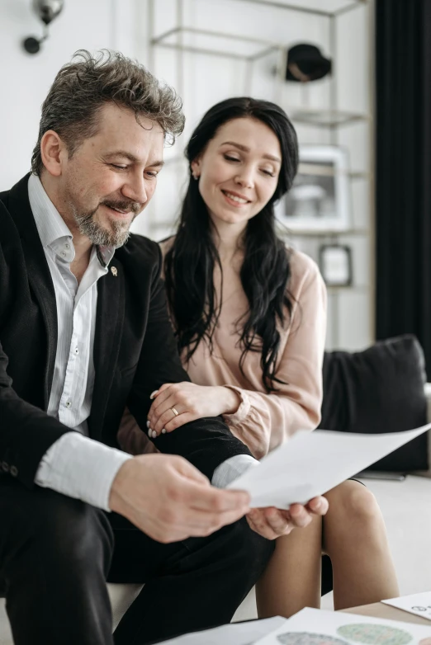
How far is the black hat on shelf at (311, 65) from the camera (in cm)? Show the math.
Edges: (286, 63), (331, 63)
Real span ≈ 22.1 cm
Apparent span = 331 - 286 = 45 px
Focal length ≈ 800 px
Depth = focal length × real span / apparent span = 800 × 22.1 / 45 = 392.9 cm
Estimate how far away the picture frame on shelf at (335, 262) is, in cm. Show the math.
Edges: (335, 244), (335, 286)
Real span ≈ 22.7 cm
Apparent span = 286 - 244 = 42 px
Depth = focal length × real span / apparent span = 800 × 22.7 / 42 = 432.4 cm
